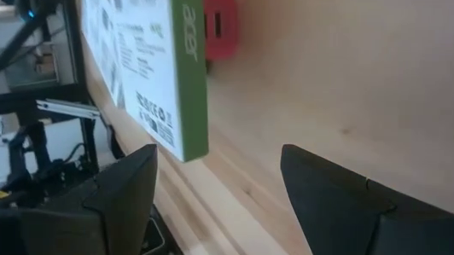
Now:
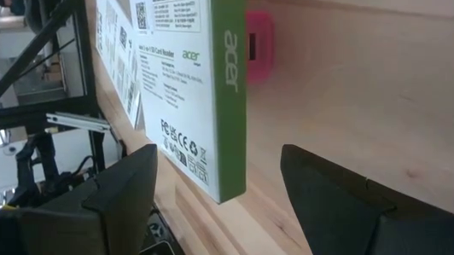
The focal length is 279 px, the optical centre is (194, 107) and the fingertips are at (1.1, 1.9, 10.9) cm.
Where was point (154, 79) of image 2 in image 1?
[129, 55]
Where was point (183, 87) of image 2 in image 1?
[152, 58]
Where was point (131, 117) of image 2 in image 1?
[115, 97]
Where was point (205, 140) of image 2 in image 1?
[169, 104]
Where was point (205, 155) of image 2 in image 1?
[170, 119]
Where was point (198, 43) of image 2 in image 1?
[161, 16]
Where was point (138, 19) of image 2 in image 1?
out of view
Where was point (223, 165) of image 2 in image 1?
[186, 127]
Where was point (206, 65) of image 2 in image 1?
[168, 35]
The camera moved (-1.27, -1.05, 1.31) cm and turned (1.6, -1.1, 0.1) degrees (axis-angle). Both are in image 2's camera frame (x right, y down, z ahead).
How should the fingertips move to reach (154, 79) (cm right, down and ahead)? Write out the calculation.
Match in image 1: (129, 55)
Lens distortion: small
With the camera's turn undone = (129, 55) rotated by (-1.6, 1.1, -0.1) degrees = (135, 63)
Shift in x = 135 − 154 = -19 px
Pixels from centre = 135 − 194 = -59 px
Depth = (focal length × move right − pixels from centre × move ahead) / shift = (279 × (-1.27) − (-59) × 1.31) / (-19) = (-354.33 − (-77.29)) / (-19) = -277.04 / (-19) = 14.6 cm
Right of the camera = (x − centre x) × depth / focal length = (154 − 194) × 14.6 / 279 = -2.1 cm
Down from the camera = (y − centre y) × depth / focal length = (79 − 107) × 14.6 / 279 = -1.5 cm
From the fingertips = (right, down, depth) − fingertips = (-2.1, -1.5, 14.6) − (1.1, 1.9, 10.9) = (-3.2, -3.4, 3.7) cm
Between the fingers? no
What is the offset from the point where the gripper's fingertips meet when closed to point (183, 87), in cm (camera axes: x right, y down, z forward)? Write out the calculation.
Match in image 1: (152, 58)
Lens distortion: small
With the camera's turn undone = (152, 58) rotated by (-1.6, 1.1, -0.1) degrees = (158, 66)
Shift in x = 158 − 183 = -25 px
Pixels from centre = 158 − 194 = -36 px
Depth = (focal length × move right − pixels from centre × move ahead) / shift = (279 × (-1.27) − (-36) × 1.31) / (-25) = (-354.33 − (-47.16)) / (-25) = -307.17 / (-25) = 12.3 cm
Right of the camera = (x − centre x) × depth / focal length = (183 − 194) × 12.3 / 279 = -0.5 cm
Down from the camera = (y − centre y) × depth / focal length = (87 − 107) × 12.3 / 279 = -0.9 cm
From the fingertips = (right, down, depth) − fingertips = (-0.5, -0.9, 12.3) − (1.1, 1.9, 10.9) = (-1.6, -2.8, 1.4) cm
Between the fingers? no
